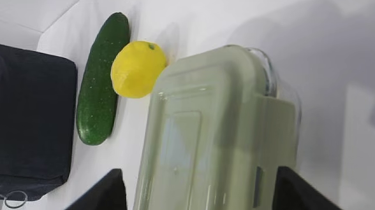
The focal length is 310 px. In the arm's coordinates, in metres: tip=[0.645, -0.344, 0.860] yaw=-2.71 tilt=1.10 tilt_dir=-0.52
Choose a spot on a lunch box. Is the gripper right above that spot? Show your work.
Lunch box: pixel (211, 174)
Going straight down, the gripper lands at: (237, 194)
Offset right in the image ≈ -0.012 m
Offset up in the image ≈ 0.011 m
Image right, in the arm's axes = (cos(yaw), sin(yaw)) = (cos(-2.71), sin(-2.71)) = (-0.908, -0.418)
Image up, in the arm's axes = (-sin(yaw), cos(yaw)) = (0.418, -0.908)
Move = offset right · image right + offset up · image up = -0.012 · (-0.908, -0.418) + 0.011 · (0.418, -0.908) = (0.015, -0.005) m
New position = tip + move = (0.645, -0.344) + (0.015, -0.005) = (0.660, -0.349) m
Length of the move = √(0.015² + (-0.005)²) = 0.016 m
Lined up (within 0.02 m)? 0.016 < 0.02, so yes
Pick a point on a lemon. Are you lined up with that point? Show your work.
Lemon: pixel (137, 68)
Going straight down, the gripper lands at: (237, 194)
Offset right in the image ≈ -0.132 m
Offset up in the image ≈ 0.134 m
Image right, in the arm's axes = (cos(yaw), sin(yaw)) = (cos(-2.71), sin(-2.71)) = (-0.908, -0.418)
Image up, in the arm's axes = (-sin(yaw), cos(yaw)) = (0.418, -0.908)
Move = offset right · image right + offset up · image up = -0.132 · (-0.908, -0.418) + 0.134 · (0.418, -0.908) = (0.176, -0.066) m
New position = tip + move = (0.645, -0.344) + (0.176, -0.066) = (0.821, -0.410) m
Length of the move = √(0.176² + (-0.066)²) = 0.188 m
Lined up (within 0.02 m)? 0.188 ≥ 0.02, so no
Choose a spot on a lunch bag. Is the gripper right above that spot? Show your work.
Lunch bag: pixel (30, 119)
Going straight down, the gripper lands at: (237, 194)
Offset right in the image ≈ -0.382 m
Offset up in the image ≈ 0.155 m
Image right, in the arm's axes = (cos(yaw), sin(yaw)) = (cos(-2.71), sin(-2.71)) = (-0.908, -0.418)
Image up, in the arm's axes = (-sin(yaw), cos(yaw)) = (0.418, -0.908)
Move = offset right · image right + offset up · image up = -0.382 · (-0.908, -0.418) + 0.155 · (0.418, -0.908) = (0.412, 0.019) m
New position = tip + move = (0.645, -0.344) + (0.412, 0.019) = (1.057, -0.325) m
Length of the move = √(0.412² + 0.019²) = 0.412 m
Lined up (within 0.02 m)? 0.412 ≥ 0.02, so no
